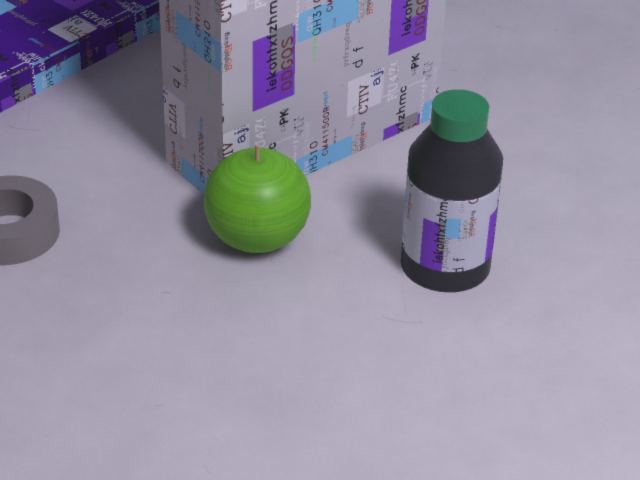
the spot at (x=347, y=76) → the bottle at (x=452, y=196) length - 13.4 centimeters
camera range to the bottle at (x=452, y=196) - 85.0 centimeters
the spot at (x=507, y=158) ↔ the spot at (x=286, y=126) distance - 14.6 centimeters
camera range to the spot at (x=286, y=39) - 90.0 centimeters
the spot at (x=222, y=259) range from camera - 91.0 centimeters
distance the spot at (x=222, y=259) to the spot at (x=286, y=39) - 12.8 centimeters
